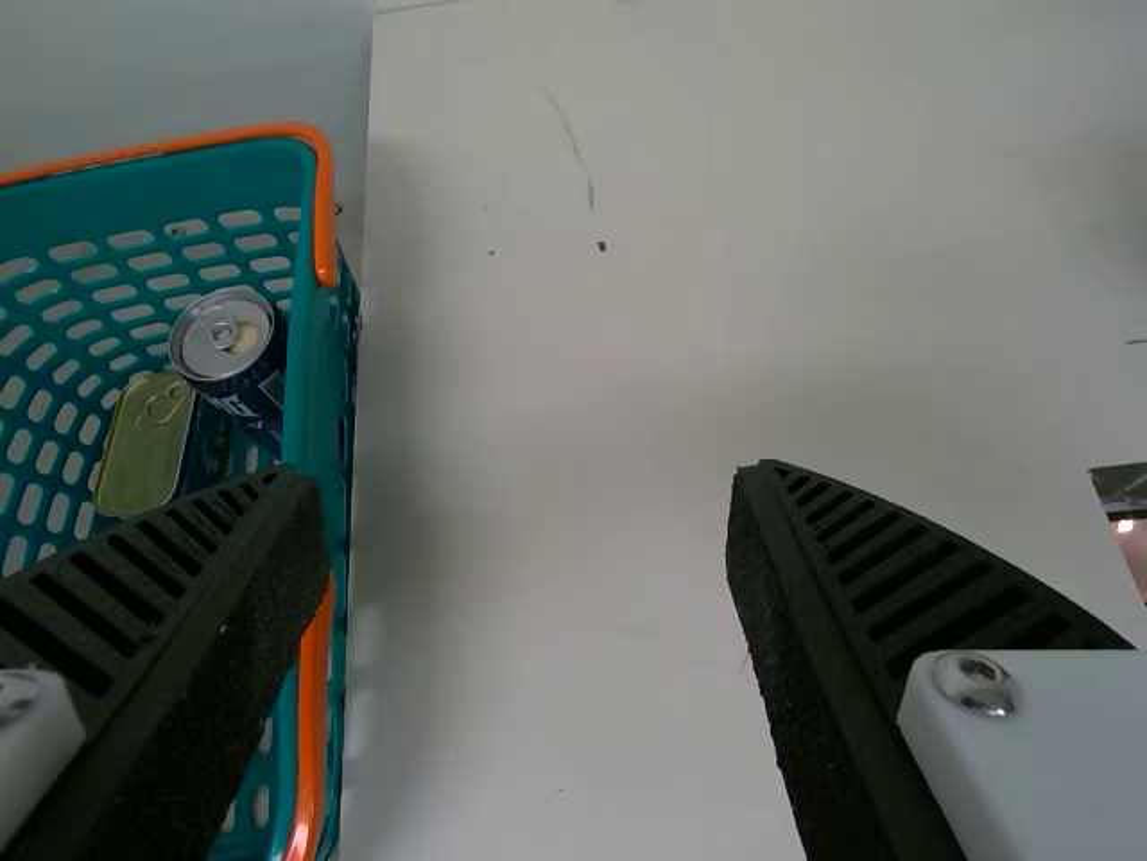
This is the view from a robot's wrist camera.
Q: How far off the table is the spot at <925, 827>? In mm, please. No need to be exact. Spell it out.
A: Two hundred seventeen millimetres
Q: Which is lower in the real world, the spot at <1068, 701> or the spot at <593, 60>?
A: The spot at <593, 60>
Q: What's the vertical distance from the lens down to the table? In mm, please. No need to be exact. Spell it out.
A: Two hundred eighty-nine millimetres
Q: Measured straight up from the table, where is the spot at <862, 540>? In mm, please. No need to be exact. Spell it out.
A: One hundred ninety millimetres
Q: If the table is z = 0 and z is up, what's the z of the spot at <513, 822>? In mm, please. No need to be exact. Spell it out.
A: Zero millimetres
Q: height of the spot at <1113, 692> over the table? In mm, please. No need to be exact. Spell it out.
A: Two hundred fourteen millimetres
